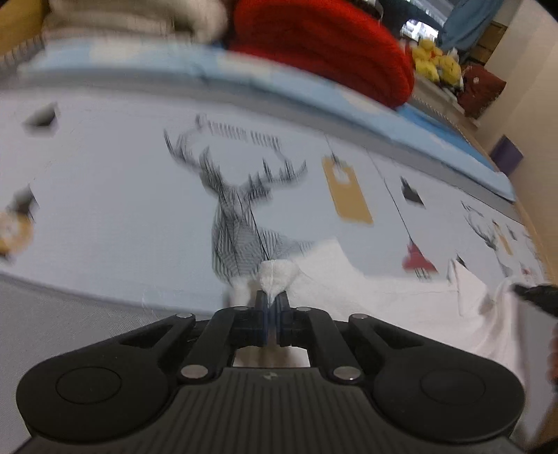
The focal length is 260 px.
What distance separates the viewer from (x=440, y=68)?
101.1 centimetres

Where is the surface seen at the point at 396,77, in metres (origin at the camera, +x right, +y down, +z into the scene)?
(0.352, -0.443, 0.573)

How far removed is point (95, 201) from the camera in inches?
7.95

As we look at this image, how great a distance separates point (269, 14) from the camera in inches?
17.26

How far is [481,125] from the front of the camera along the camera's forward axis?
3.828ft

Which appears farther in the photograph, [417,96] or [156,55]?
[417,96]

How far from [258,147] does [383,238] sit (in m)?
0.20

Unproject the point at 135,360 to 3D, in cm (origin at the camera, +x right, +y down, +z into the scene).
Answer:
(-3.8, 3.5, 5.9)

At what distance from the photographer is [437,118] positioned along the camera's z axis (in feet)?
3.30

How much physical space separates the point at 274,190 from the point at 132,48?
0.46m

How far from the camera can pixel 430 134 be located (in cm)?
68.3

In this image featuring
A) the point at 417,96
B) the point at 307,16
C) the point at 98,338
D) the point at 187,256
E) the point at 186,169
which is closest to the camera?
the point at 98,338

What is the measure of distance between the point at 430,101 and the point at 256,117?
130.7 cm

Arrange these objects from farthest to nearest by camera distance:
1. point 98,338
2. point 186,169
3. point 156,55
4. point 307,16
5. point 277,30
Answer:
point 277,30 > point 307,16 > point 156,55 > point 186,169 > point 98,338

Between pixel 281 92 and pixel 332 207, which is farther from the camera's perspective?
pixel 281 92

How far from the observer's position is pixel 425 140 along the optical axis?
0.63 meters

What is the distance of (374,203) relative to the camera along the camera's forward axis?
351mm

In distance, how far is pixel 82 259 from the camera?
0.17 metres

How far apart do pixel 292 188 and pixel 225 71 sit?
0.30 meters

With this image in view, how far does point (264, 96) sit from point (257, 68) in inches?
3.66

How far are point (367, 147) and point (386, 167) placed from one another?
2.31 inches

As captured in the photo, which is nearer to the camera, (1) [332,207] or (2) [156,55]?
(1) [332,207]

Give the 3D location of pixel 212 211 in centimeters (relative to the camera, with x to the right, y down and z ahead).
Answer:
(-5.7, -2.2, 24.4)
